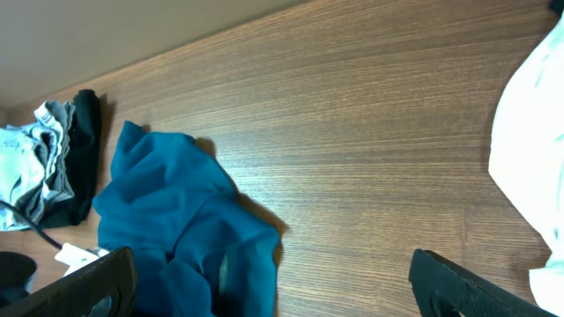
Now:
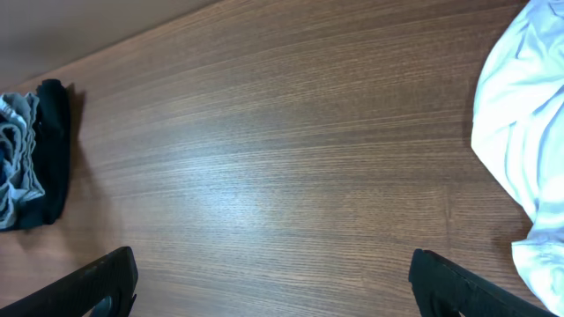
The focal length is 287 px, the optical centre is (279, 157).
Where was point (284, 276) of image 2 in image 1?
[298, 290]
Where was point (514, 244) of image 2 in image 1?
[531, 271]
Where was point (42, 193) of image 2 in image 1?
[72, 195]
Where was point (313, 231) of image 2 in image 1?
[328, 246]
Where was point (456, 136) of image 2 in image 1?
[473, 160]
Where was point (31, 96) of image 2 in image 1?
[68, 104]
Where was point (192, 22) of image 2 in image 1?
[220, 41]
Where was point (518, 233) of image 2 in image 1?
[536, 261]
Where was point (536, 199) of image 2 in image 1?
[556, 228]
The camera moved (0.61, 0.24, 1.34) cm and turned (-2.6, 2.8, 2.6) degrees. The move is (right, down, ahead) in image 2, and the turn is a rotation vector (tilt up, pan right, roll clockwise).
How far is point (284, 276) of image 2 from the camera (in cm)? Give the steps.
Same point in image 1: (298, 290)
Lens distortion: small
Corrected for the turn = (298, 290) rotated by (2.6, -2.8, -2.6) degrees = (289, 274)
Parallax in x = 289 - 284 = 5 px, too small to triangulate
Depth ≈ 31.5 cm
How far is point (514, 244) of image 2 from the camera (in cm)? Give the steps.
Same point in image 1: (531, 271)
Lens distortion: small
Corrected for the turn = (531, 271) rotated by (2.6, -2.8, -2.6) degrees = (508, 241)
Parallax in x = 508 - 514 = -6 px, too small to triangulate
Depth ≈ 22.3 cm
